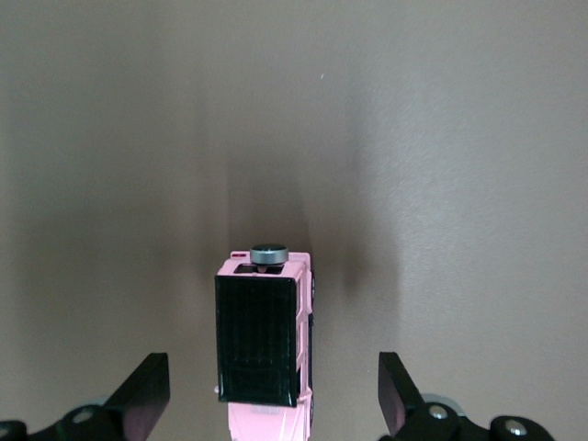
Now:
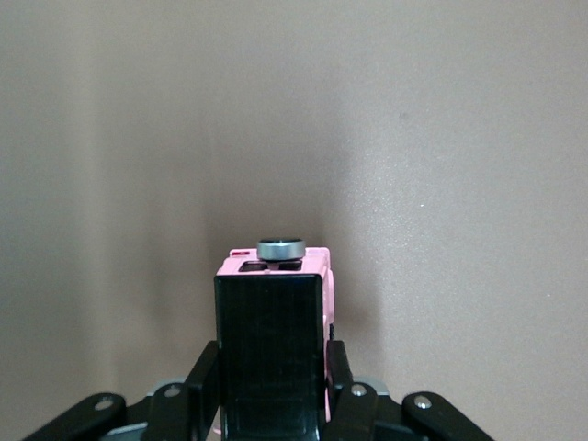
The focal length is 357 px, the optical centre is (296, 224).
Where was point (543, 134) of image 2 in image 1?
[424, 16]
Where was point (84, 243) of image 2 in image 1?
[55, 107]
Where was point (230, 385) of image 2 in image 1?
moved
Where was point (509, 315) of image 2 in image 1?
[388, 173]
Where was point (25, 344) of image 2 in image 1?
[11, 187]
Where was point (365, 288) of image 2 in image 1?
[271, 146]
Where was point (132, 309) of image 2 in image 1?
[91, 160]
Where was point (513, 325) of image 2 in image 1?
[390, 182]
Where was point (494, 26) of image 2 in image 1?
out of view
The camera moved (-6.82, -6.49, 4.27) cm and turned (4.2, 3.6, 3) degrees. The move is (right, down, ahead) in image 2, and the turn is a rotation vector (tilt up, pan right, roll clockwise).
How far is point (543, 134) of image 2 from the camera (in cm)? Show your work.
Same point in image 1: (424, 16)
Lens distortion: small
With the camera's turn undone = (424, 16) rotated by (-4.2, -3.6, -3) degrees = (385, 48)
Disparity in x = 385 − 543 = -158 px
Pixels from centre = 385 − 296 = 89 px
Depth = (focal length × move right − pixels from centre × move ahead) ÷ disparity = (357 × (-6.82) − 89 × 4.27) ÷ (-158) = (-2434.74 − 380.03) ÷ (-158) = -2814.77 ÷ (-158) = 17.8 cm
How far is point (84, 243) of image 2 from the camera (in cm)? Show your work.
Same point in image 1: (55, 107)
Lens distortion: small
With the camera's turn undone = (55, 107) rotated by (-4.2, -3.6, -3) degrees = (21, 144)
Disparity in y = 144 − 243 = -99 px
Pixels from centre = 144 − 224 = -80 px
Depth = (focal length × move down − pixels from centre × move ahead) ÷ disparity = (357 × (-6.49) − (-80) × 4.27) ÷ (-99) = (-2316.93 − (-341.6)) ÷ (-99) = -1975.33 ÷ (-99) = 20.0 cm
